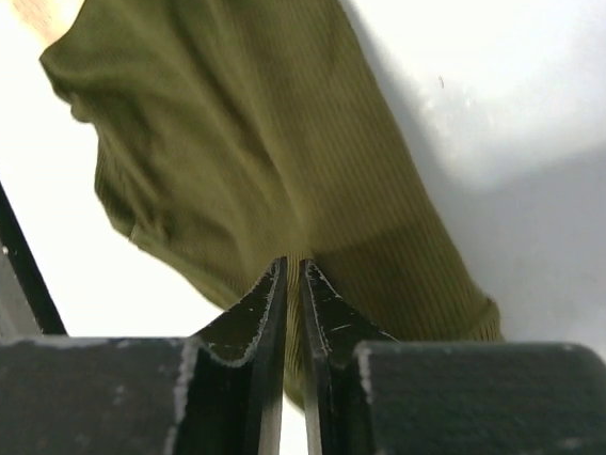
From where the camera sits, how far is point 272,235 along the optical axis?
0.544 feet

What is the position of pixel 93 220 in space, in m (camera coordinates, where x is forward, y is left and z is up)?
(0.252, 0.128, 0.004)

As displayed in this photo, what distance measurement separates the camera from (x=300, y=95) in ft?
0.471

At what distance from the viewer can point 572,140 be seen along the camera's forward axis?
0.119 metres

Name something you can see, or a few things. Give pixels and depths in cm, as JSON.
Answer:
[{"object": "olive underwear", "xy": [227, 154], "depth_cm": 17.1}]

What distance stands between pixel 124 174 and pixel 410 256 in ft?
0.455

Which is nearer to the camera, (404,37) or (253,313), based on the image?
(253,313)

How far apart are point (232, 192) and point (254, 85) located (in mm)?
46

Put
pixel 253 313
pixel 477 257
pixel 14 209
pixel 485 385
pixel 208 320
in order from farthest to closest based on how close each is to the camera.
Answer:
1. pixel 14 209
2. pixel 208 320
3. pixel 477 257
4. pixel 253 313
5. pixel 485 385

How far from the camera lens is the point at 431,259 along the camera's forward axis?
0.135 metres

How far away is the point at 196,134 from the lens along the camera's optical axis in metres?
0.177

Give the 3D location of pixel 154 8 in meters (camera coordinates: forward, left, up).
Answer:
(0.164, 0.060, 0.088)

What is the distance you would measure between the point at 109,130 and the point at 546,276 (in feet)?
0.611

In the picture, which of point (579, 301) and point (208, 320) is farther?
point (208, 320)

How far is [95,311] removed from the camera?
276 mm

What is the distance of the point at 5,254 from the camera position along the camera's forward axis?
0.323m

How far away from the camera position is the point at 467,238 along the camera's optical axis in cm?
14.1

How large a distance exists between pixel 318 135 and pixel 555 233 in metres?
0.080
